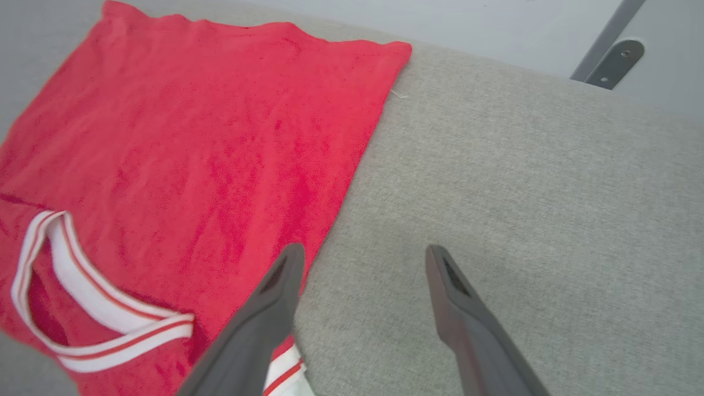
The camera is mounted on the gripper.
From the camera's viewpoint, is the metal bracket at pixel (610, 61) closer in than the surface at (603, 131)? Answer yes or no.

No

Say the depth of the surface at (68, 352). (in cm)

Around 20.9 cm

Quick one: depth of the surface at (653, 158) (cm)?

Around 24.9 cm

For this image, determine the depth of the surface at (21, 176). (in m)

Around 0.274 m

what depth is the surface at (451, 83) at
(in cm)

Around 28.8 cm

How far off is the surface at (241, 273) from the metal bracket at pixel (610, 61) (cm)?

Around 58.3 cm

